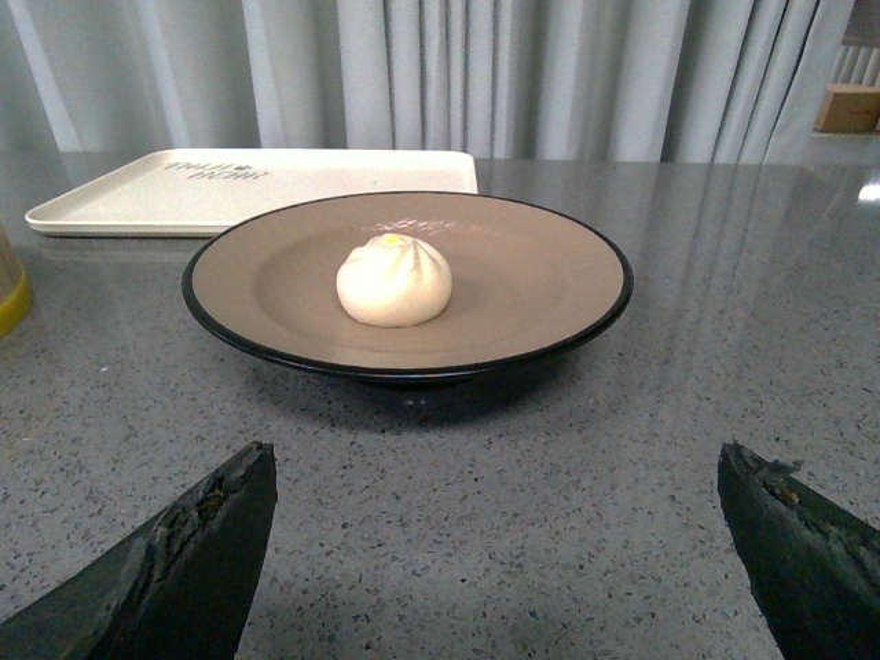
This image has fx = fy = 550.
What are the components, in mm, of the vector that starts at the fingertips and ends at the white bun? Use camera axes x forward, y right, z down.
(157, -29, -49)
